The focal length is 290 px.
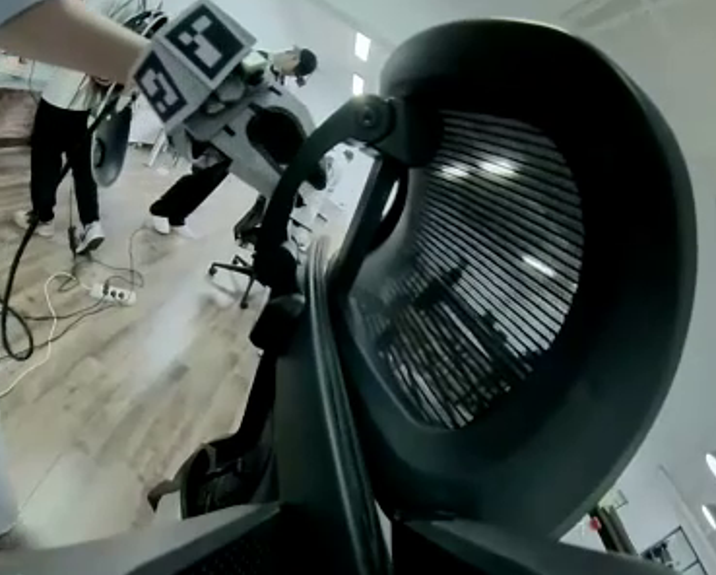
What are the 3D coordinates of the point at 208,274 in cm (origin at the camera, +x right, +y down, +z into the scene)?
(-109.5, -13.0, 204.8)

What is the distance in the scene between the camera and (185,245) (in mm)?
2136

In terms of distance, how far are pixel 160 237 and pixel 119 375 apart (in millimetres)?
1370

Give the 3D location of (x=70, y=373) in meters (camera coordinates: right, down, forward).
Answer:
(-1.084, 0.257, 0.784)

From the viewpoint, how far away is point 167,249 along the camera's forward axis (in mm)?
1926

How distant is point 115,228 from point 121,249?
0.269 meters

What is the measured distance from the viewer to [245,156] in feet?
0.841

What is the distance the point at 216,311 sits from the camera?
1.760 meters

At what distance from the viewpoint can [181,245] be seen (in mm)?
2104

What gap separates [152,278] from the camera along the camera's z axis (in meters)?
1.575

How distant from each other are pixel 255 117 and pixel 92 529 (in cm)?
106.9

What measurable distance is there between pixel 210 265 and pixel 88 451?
1.720 metres

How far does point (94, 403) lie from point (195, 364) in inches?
21.32

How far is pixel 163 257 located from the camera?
182.4cm

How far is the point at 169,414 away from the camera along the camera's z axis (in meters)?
0.974

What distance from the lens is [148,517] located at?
59.8 cm

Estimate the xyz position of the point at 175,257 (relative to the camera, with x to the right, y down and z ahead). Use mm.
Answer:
(-1294, -269, 1929)
